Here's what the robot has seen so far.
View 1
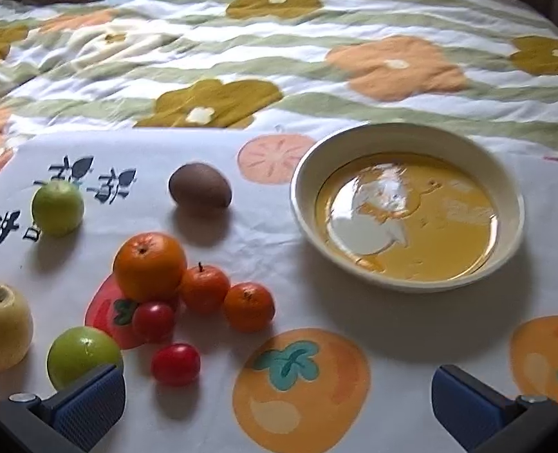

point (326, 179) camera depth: 43.6 centimetres
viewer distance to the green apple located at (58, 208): 41.1 centimetres
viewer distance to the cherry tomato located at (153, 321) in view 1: 33.4 centimetres
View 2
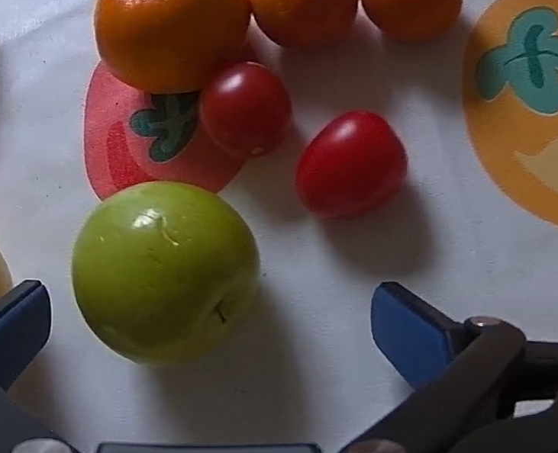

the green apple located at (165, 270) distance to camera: 14.4 centimetres
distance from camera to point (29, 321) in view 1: 33.0 centimetres
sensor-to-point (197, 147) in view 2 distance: 20.4 centimetres
